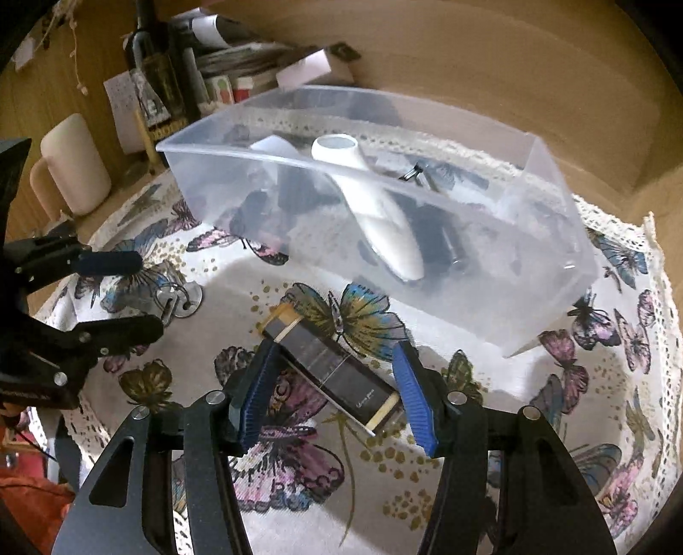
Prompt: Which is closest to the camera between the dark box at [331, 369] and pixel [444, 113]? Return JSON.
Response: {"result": "dark box at [331, 369]"}

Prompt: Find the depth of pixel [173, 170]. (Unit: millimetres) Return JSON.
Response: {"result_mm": 154}

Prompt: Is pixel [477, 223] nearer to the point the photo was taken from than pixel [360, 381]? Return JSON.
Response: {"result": true}

